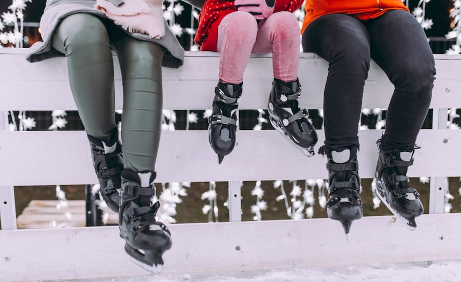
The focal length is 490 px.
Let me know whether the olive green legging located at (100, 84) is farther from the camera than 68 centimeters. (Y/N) Y.
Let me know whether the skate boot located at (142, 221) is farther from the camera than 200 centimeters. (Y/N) N.
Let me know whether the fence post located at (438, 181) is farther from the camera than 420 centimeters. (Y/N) N.
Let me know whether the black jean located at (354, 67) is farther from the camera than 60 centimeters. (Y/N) Y.
